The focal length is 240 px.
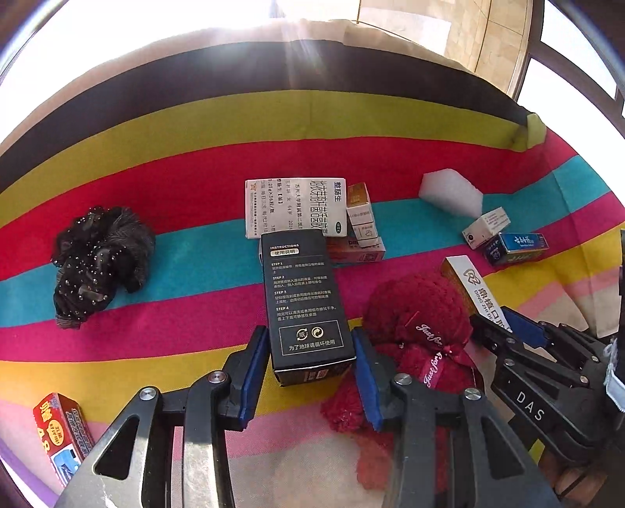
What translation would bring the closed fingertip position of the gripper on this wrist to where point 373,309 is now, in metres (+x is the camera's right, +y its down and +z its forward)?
(0.037, -0.011, 0.006)

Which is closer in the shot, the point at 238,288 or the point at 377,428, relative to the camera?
the point at 377,428

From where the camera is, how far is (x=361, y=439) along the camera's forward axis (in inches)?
4.05

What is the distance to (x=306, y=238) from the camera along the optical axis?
0.136 meters

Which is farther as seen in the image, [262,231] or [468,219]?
[468,219]

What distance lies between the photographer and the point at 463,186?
7.35 inches

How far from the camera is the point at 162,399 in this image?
0.217 feet

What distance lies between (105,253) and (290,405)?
0.476ft

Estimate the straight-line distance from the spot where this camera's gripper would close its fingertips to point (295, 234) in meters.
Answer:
0.055

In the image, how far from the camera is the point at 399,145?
0.187 meters

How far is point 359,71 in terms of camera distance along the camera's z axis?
137mm

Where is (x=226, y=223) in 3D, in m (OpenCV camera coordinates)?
(-0.069, -0.037, 0.189)

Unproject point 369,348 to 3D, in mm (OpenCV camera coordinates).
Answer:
(26, 34, 98)

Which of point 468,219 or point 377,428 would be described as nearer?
point 377,428

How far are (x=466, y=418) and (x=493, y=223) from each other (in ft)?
0.693

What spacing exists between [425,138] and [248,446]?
27.2 cm

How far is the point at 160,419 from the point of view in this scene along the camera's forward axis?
0.058 meters

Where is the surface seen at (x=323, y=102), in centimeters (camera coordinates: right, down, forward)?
(1.0, -12.4, 15.1)

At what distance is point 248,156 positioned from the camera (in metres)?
0.167

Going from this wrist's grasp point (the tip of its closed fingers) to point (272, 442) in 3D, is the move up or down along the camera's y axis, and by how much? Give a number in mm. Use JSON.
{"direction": "down", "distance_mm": 56}

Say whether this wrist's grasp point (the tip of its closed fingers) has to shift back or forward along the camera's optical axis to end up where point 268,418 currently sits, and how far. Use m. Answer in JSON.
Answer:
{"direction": "back", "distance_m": 0.021}

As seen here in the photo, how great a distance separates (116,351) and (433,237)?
274mm

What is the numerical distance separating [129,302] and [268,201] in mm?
125

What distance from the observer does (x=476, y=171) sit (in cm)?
21.6

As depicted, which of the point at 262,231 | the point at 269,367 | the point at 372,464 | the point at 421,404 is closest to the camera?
the point at 421,404

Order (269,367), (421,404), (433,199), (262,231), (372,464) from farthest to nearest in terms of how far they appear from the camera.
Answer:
(433,199) > (262,231) > (269,367) > (372,464) > (421,404)

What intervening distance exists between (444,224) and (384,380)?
0.641ft
